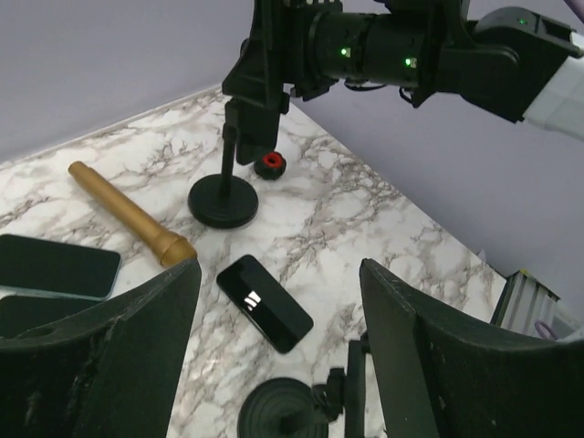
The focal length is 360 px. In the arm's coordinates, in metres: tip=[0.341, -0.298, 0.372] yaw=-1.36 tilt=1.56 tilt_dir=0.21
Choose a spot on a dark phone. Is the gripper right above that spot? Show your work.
Dark phone: at (23, 314)
Going straight down, the gripper lands at: (194, 423)
Gap right in the picture ≈ -0.211 m
Gap up in the picture ≈ 0.095 m
Picture right, in the arm's axes = (cos(yaw), sin(yaw)) = (cos(-1.36), sin(-1.36)) = (0.209, -0.978)
Picture up, in the arm's axes = (-sin(yaw), cos(yaw)) = (0.978, 0.209)
Move = gap right × picture right + gap up × picture up = -0.211 × (0.209, -0.978) + 0.095 × (0.978, 0.209) = (0.049, 0.226) m
Target = tip + move = (0.341, -0.298) + (0.049, 0.226) = (0.390, -0.072) m
Distance to move = √(0.049² + 0.226²) = 0.231 m
Lined up (within 0.02 m)? 0.231 ≥ 0.02, so no
